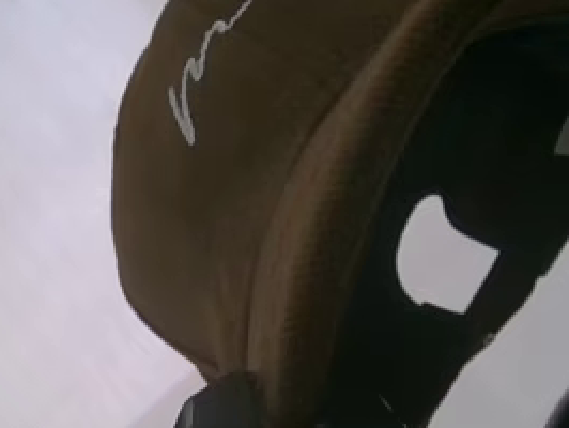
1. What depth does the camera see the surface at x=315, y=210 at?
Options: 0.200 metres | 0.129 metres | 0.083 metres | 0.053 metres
0.083 metres
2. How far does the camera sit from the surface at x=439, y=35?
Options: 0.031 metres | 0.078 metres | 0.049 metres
0.078 metres
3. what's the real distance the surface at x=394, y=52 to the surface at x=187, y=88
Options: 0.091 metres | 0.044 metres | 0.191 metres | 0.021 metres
0.091 metres
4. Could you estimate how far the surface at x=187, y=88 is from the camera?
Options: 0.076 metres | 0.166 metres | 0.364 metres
0.166 metres
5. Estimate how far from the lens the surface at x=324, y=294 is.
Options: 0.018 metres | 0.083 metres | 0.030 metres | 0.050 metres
0.083 metres
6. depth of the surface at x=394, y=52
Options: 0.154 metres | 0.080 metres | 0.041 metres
0.080 metres
